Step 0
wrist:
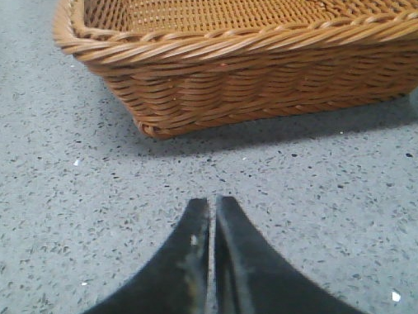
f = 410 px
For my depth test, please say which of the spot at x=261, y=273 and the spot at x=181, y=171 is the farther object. The spot at x=181, y=171.
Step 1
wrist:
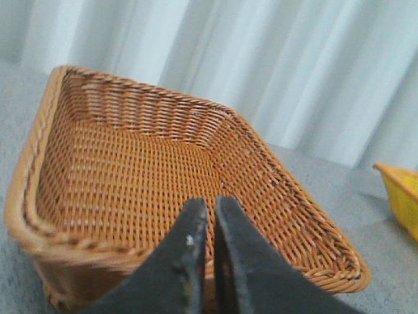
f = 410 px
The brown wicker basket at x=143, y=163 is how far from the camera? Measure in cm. About 42.8 cm.
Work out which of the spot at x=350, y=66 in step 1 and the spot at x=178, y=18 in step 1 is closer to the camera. The spot at x=178, y=18 in step 1.
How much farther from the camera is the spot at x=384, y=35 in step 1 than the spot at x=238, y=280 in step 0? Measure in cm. 64.3 cm.
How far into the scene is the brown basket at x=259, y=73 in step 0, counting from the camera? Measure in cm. About 18.7 cm.
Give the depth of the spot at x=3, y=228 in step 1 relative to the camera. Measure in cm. About 28.4 cm.
